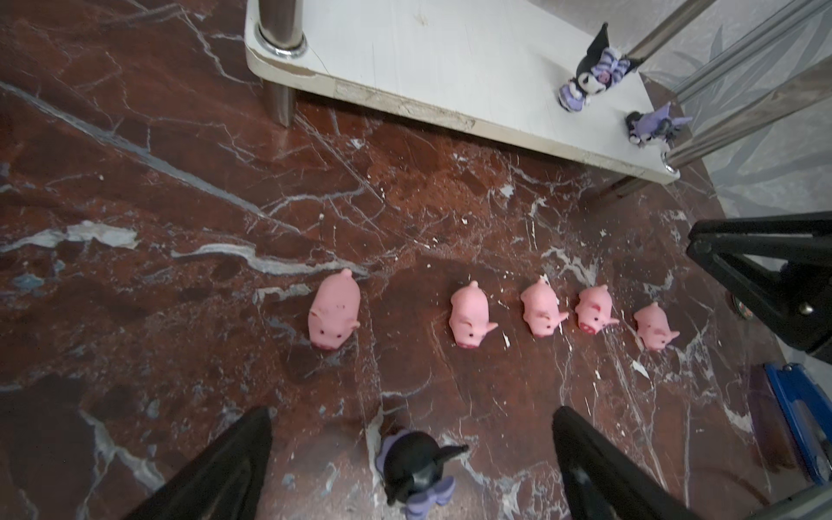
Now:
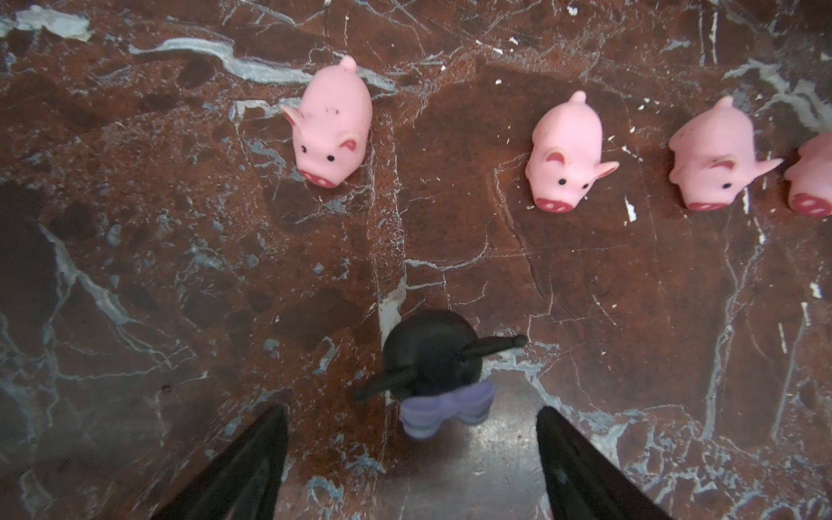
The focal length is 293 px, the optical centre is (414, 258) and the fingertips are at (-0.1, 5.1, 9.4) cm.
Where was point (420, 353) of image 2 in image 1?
[411, 465]
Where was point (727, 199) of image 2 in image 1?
[550, 333]
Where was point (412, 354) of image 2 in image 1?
[406, 466]
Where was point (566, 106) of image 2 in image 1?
[468, 289]
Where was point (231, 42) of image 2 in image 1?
[253, 245]
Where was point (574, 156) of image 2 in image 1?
[476, 321]
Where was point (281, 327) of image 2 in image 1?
[296, 462]
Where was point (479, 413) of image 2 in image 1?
[448, 496]
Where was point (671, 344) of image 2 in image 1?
[536, 422]
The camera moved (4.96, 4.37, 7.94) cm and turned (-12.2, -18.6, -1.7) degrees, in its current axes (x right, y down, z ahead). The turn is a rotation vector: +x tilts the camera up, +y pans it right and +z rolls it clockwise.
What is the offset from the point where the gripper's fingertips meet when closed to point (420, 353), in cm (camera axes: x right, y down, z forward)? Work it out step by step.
In image 1: (411, 465)
Lens distortion: small
Without the rotation = (411, 465) rotated by (12.2, 18.6, 1.7) degrees = (499, 390)
Shift in x = 499 - 420 = 79 px
Pixels from centre = 499 - 414 = 85 px
Depth = (focal length * move right - pixels from centre * move ahead) / shift = (293 * 4.96 - 85 * 7.94) / 79 = (1453.28 - 674.9) / 79 = 778.38 / 79 = 9.9 cm
Right of the camera ≈ 0.2 cm
Down from the camera ≈ 3.0 cm
From the fingertips = (right, down, depth) - fingertips = (0.2, 3.0, 9.9) - (-0.1, 5.1, 9.4) = (0.3, -2.1, 0.5) cm
Is that point where the fingertips would close? maybe
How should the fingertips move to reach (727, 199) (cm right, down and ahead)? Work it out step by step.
In image 1: (550, 333)
Lens distortion: small, but non-square pixels can throw off triangulation
Depth ≈ 14.7 cm
Right of the camera ≈ 15.8 cm
Down from the camera ≈ -2.8 cm
From the fingertips = (right, down, depth) - fingertips = (15.8, -2.8, 14.7) - (-0.1, 5.1, 9.4) = (15.9, -7.9, 5.3) cm
Is that point where the fingertips would close? no
